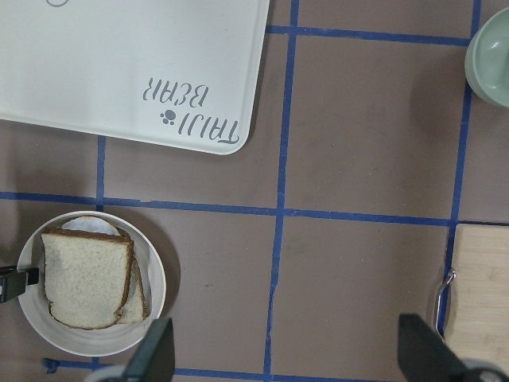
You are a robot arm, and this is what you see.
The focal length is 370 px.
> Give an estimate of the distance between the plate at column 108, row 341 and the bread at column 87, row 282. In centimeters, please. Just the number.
10.1
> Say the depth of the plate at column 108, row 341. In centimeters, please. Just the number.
51.3
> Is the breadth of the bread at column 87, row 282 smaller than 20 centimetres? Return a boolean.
true
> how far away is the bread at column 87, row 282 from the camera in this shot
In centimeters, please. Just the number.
47.4
